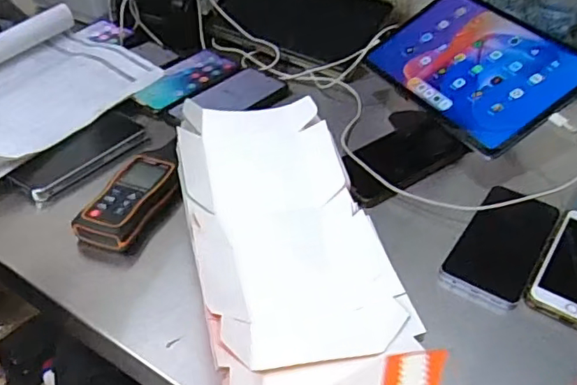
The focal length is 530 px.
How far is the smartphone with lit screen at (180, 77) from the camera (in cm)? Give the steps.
Edge pixels: (140, 105), (228, 57)
Real size ≈ 13.9 cm
Size in pixels = √((228 - 140)² + (105 - 57)²) = 100 px
Depth = focal length × real size / size in pixels = 530 × 13.9 / 100 = 73.7 cm
